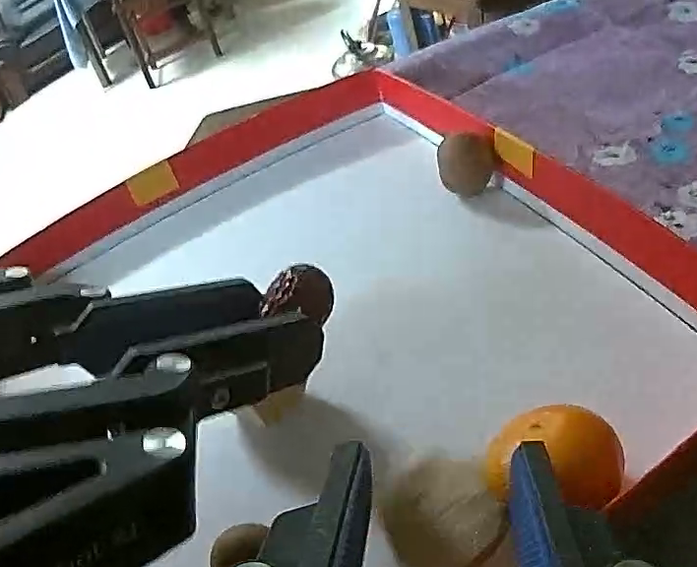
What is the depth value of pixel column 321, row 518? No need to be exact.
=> roughly 9 centimeters
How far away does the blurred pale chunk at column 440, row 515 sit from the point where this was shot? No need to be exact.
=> roughly 13 centimeters
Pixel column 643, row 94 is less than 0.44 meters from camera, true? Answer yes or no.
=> yes
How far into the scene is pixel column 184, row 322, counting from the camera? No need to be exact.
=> roughly 15 centimeters
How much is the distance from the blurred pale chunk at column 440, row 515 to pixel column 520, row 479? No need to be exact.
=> roughly 3 centimeters
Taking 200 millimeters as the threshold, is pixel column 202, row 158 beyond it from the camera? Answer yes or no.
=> yes
